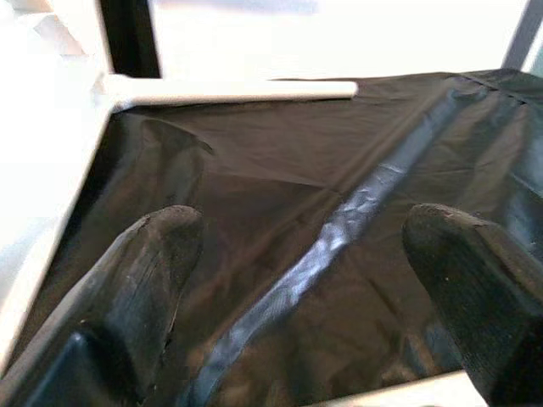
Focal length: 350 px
I'm trying to figure out if the surface at <497, 248> or the surface at <209, 87> is closer to the camera. Which?
Answer: The surface at <497, 248>.
I want to know how far the surface at <262, 115> is from the camera. Measure in mm.
Answer: 496 mm.
Depth difference? the surface at <353, 45> vs. the surface at <387, 364>. Measure in mm.
Answer: 533 mm.
Distance between the surface at <497, 248> and the surface at <262, 115> please
Measure in mm.
Answer: 452 mm.
Find the distance between the surface at <387, 364> and the surface at <209, 87>. Measure in mm.
Answer: 431 mm.
How far off is the surface at <526, 274> from whoever took this picture (mm)?
Answer: 62 mm.
Depth of the surface at <507, 248> from the viewer (mm)?
Answer: 67 mm.
